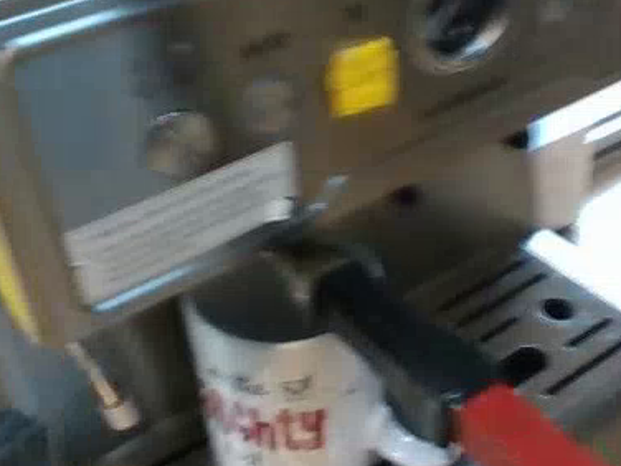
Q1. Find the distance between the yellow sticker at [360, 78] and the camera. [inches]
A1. 11.8

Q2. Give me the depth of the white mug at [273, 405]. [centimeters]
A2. 40.4

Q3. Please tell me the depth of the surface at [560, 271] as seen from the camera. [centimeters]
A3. 54.8

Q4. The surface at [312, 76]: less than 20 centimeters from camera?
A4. no

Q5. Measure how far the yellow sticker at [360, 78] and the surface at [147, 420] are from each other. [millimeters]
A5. 234

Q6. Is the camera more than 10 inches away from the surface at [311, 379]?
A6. yes

